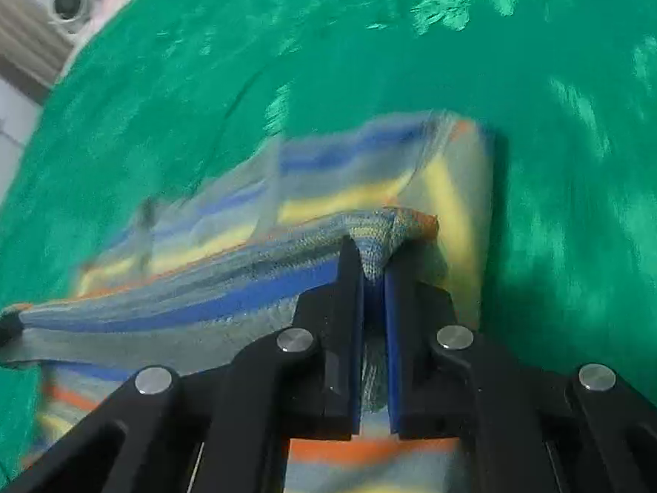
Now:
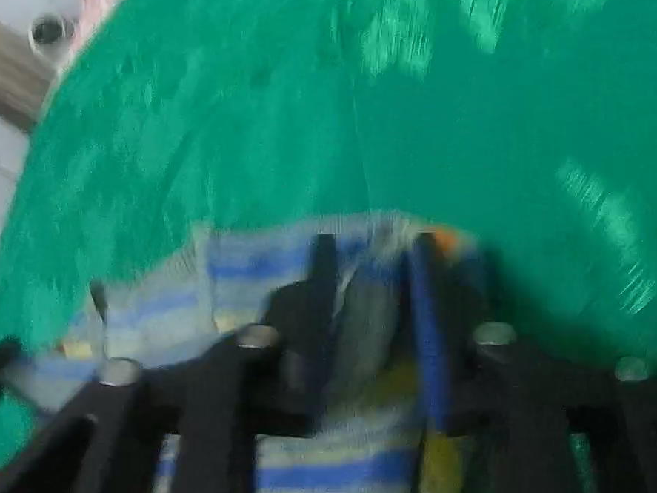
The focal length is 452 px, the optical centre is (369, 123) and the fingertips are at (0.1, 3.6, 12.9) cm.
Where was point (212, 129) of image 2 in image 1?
[273, 76]
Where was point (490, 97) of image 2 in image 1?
[507, 47]
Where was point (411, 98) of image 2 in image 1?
[451, 46]
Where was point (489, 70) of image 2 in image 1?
[505, 28]
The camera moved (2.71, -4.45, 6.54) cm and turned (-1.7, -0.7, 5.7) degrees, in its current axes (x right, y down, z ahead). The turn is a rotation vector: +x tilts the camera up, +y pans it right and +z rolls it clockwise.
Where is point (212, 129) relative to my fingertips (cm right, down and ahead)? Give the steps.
Match in image 1: (273, 76)
Lens distortion: small
With the camera's turn undone = (273, 76) rotated by (1.7, 0.7, -5.7) degrees = (274, 72)
Parallax in x = 274 - 212 = 62 px
Pixels from centre = 274 - 369 = -95 px
Depth = (focal length * move right - pixels from centre * move ahead) / parallax = (452 * 2.71 - (-95) * 6.54) / 62 = (1224.92 - (-621.3)) / 62 = 1846.22 / 62 = 29.8 cm
Right of the camera: about -10.7 cm
Down from the camera: about 0.4 cm
From the fingertips = (right, down, depth) - fingertips = (-10.7, 0.4, 29.8) - (0.1, 3.6, 12.9) = (-10.8, -3.2, 16.9) cm
If I closed now, would that point be between the fingertips? no
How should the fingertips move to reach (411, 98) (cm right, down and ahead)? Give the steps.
Match in image 1: (451, 46)
Lens distortion: small
With the camera's turn undone = (451, 46) rotated by (1.7, 0.7, -5.7) degrees = (448, 24)
Parallax in y = 24 - 98 = -74 px
Pixels from centre = 24 - 123 = -99 px
Depth = (focal length * move down - pixels from centre * move ahead) / parallax = (452 * (-4.45) - (-99) * 6.54) / (-74) = (-2011.4 - (-647.46)) / (-74) = -1363.94 / (-74) = 18.4 cm
Right of the camera = (x - centre x) * depth / focal length = (411 - 369) * 18.4 / 452 = 1.7 cm
Down from the camera = (y - centre y) * depth / focal length = (98 - 123) * 18.4 / 452 = -1.0 cm
From the fingertips = (right, down, depth) - fingertips = (1.7, -1.0, 18.4) - (0.1, 3.6, 12.9) = (1.6, -4.6, 5.5) cm
If I closed now, would that point be between the fingertips? no
